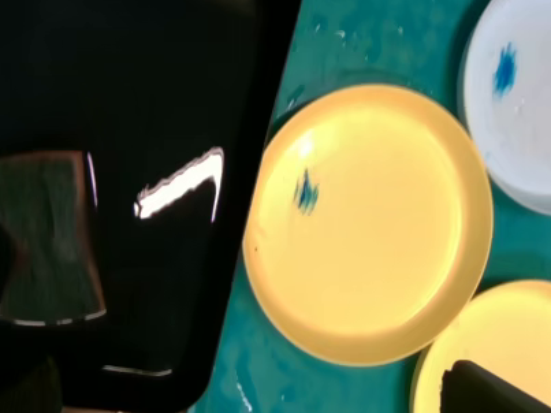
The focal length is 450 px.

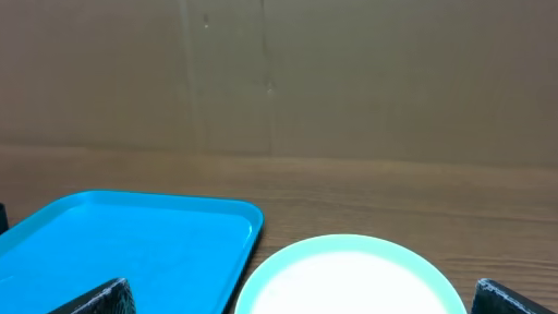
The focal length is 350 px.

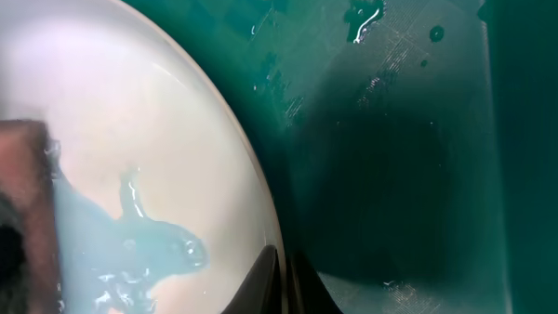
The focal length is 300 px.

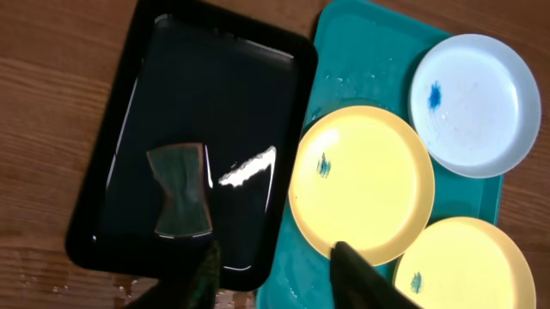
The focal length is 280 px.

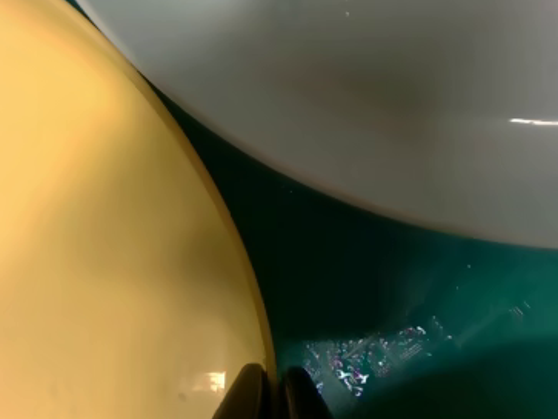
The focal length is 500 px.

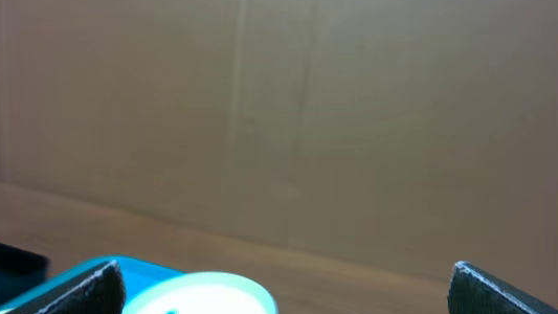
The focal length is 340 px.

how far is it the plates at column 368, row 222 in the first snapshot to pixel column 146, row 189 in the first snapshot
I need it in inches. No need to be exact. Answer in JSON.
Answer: {"estimate_in": 6}
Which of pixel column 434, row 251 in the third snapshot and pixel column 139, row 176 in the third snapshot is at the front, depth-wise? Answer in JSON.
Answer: {"estimate": "pixel column 434, row 251 in the third snapshot"}
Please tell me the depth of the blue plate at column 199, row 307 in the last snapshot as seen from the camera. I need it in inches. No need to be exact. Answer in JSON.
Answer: {"estimate_in": 18}
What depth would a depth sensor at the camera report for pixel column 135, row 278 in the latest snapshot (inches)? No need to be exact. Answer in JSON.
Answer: {"estimate_in": 20}
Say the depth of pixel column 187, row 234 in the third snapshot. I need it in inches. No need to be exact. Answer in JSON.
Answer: {"estimate_in": 4}
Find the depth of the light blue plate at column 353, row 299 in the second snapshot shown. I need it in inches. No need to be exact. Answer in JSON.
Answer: {"estimate_in": 12}
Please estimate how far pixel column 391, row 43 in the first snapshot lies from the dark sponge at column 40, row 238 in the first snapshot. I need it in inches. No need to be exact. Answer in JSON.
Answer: {"estimate_in": 10}
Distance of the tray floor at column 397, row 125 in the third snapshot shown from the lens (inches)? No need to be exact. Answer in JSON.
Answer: {"estimate_in": 3}
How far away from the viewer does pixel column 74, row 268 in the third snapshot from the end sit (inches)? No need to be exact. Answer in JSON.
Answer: {"estimate_in": 11}
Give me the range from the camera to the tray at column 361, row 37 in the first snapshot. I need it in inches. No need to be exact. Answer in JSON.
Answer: {"estimate_in": 12}
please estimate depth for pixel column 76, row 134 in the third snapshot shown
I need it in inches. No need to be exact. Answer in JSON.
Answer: {"estimate_in": 5}
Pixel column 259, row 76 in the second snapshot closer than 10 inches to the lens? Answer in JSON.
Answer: {"estimate": false}
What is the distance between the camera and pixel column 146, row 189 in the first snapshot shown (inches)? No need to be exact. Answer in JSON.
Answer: {"estimate_in": 10}
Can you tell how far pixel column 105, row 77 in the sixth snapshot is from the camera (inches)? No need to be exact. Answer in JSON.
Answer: {"estimate_in": 30}
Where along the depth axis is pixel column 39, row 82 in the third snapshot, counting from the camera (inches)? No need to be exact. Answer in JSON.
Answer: {"estimate_in": 5}
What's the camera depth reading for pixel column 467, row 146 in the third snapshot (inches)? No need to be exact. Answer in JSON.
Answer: {"estimate_in": 3}
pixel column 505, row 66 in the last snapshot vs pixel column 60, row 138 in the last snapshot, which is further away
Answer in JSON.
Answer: {"estimate": "pixel column 60, row 138 in the last snapshot"}
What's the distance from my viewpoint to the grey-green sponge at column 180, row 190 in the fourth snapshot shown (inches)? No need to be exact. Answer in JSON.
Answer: {"estimate_in": 11}
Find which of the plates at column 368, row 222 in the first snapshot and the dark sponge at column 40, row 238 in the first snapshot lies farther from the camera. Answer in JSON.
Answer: {"estimate": "plates"}
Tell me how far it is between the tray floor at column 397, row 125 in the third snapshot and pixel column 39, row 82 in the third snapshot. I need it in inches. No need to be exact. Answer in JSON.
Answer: {"estimate_in": 5}
